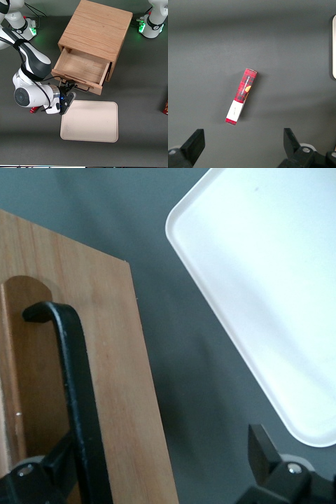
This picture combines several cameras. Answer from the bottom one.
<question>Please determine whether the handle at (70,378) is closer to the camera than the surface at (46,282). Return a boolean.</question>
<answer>true</answer>
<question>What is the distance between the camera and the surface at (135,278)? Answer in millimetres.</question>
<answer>Roughly 463 mm.</answer>
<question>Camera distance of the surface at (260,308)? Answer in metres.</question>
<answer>0.35 m, roughly.</answer>
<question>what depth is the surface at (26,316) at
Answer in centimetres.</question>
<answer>Roughly 16 cm.</answer>
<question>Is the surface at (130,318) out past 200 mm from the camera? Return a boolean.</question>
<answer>true</answer>
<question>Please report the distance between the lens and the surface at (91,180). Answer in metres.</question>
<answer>0.52 m or so.</answer>
